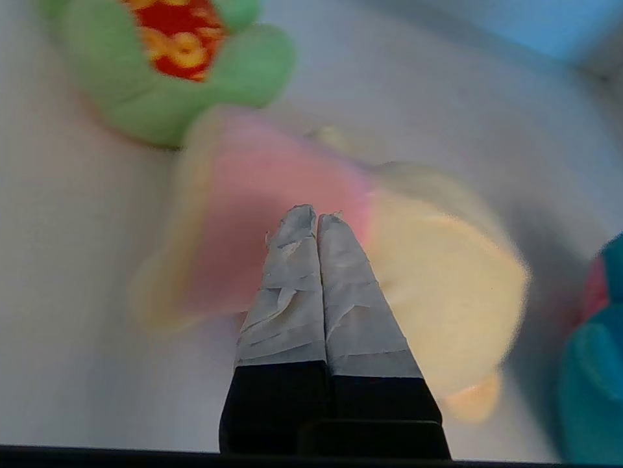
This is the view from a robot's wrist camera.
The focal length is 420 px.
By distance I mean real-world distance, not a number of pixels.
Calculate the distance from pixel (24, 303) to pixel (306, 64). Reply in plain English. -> About 10.8 inches apart.
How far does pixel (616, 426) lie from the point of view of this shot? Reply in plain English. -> Approximately 8.9 inches.
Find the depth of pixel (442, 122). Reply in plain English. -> The camera is 15.7 inches from pixel (442, 122).
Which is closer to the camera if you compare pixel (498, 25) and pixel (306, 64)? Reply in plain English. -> Pixel (306, 64) is nearer the lens.
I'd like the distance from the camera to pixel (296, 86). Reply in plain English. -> 13.0 inches or so.
